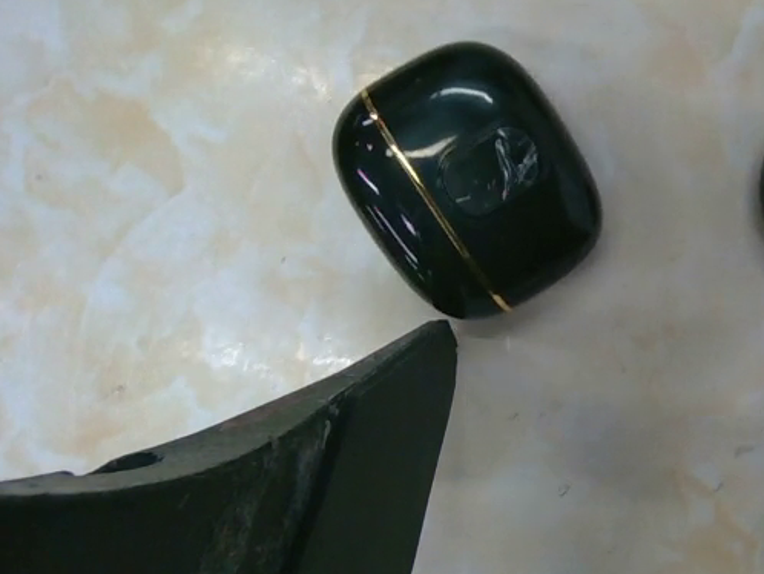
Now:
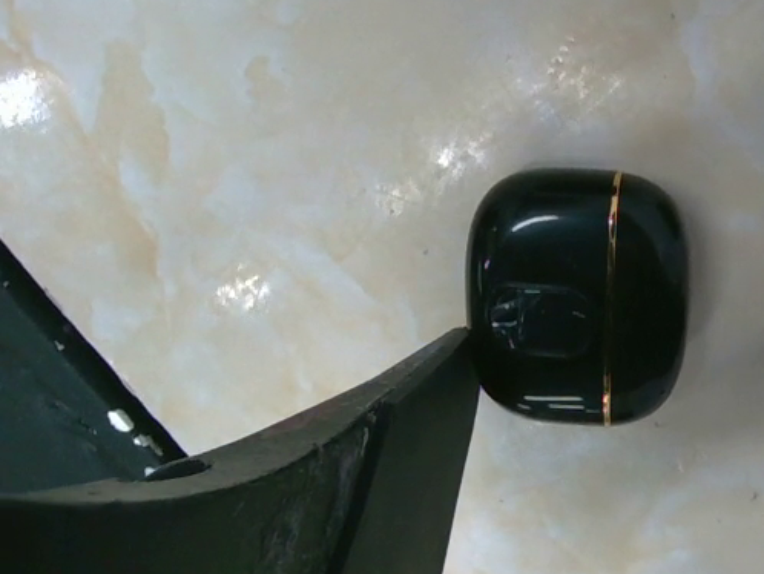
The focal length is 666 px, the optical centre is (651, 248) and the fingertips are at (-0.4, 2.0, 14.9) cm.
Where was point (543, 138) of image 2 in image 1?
[579, 7]
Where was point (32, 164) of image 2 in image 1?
out of view
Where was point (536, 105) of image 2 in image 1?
out of view
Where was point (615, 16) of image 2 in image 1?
out of view
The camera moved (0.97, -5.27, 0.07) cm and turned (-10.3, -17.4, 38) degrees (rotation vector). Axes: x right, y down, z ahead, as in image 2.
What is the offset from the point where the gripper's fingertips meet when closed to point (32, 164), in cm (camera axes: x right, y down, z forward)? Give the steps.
Match in image 1: out of view, so can't triangulate
Estimated depth ≈ 14.3 cm
Right of the camera ≈ -13.5 cm
Down from the camera ≈ -1.8 cm
Offset = (right, down, depth) - fingertips = (-13.5, -1.8, 14.3) - (-0.4, 2.0, 14.9) = (-13.1, -3.8, -0.6) cm
Between the fingers? no
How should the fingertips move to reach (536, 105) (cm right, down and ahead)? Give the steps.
Match in image 1: out of view, so can't triangulate
Estimated depth ≈ 13.7 cm
Right of the camera = (x - centre x) * depth / focal length = (536 - 651) * 13.7 / 666 = -2.4 cm
Down from the camera = (y - centre y) * depth / focal length = (105 - 248) * 13.7 / 666 = -2.9 cm
Offset = (right, down, depth) - fingertips = (-2.4, -2.9, 13.7) - (-0.4, 2.0, 14.9) = (-2.0, -4.9, -1.2) cm
Between the fingers? no
